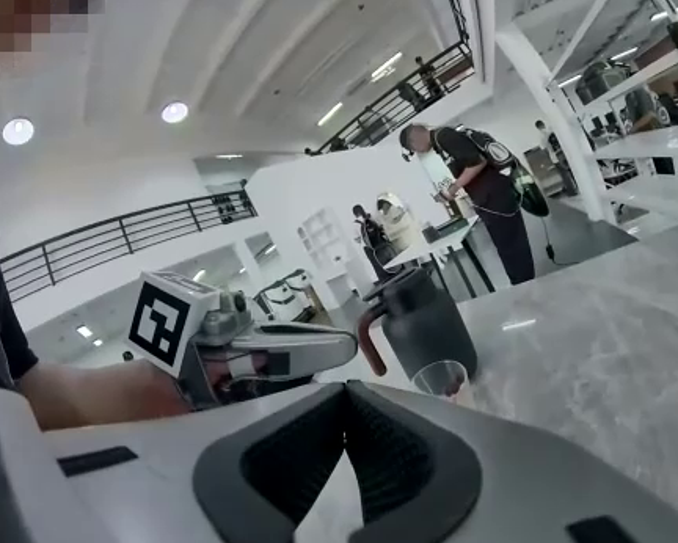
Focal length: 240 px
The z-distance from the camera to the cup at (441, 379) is 301 mm.
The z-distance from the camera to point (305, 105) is 6646 mm.
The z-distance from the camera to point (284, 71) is 5023 mm.
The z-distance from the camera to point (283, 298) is 4930 mm.
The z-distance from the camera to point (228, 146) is 5694 mm.
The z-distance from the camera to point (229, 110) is 5560 mm.
